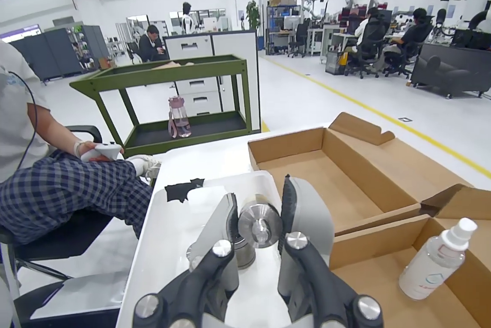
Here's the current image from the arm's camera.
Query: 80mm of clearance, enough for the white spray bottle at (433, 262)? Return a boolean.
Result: true
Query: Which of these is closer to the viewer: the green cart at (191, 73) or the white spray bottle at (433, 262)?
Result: the white spray bottle
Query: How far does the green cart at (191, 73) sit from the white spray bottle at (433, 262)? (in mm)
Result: ~987mm
